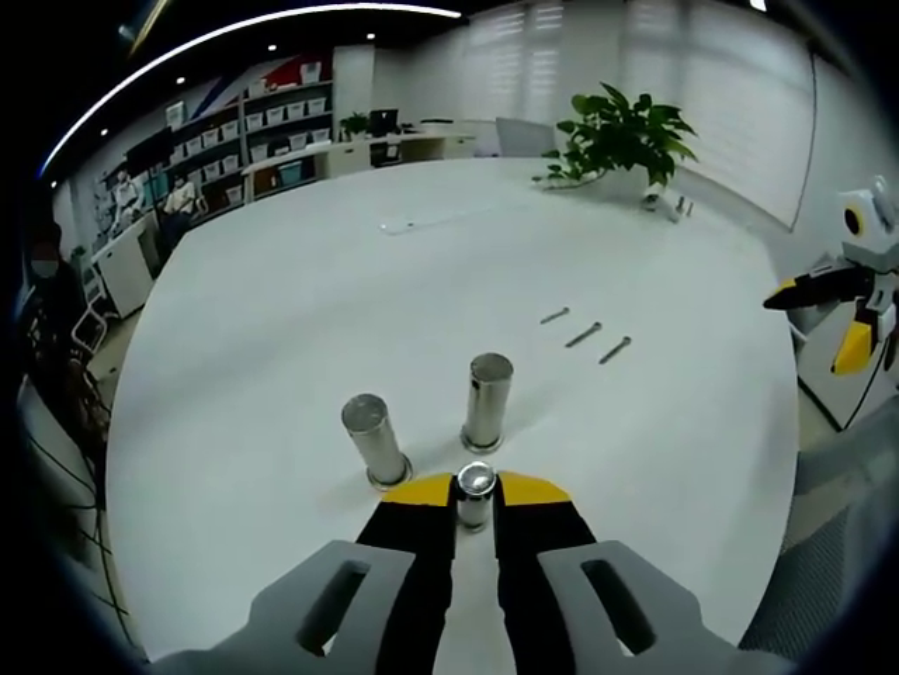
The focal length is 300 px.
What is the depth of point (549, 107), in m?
2.219
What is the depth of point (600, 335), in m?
0.259
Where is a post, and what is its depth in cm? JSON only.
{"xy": [492, 369], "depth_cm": 13.6}
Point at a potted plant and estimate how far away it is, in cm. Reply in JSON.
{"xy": [354, 125], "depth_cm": 237.5}
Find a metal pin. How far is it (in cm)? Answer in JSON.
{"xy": [594, 329], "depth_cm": 26.5}
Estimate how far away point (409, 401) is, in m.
0.196
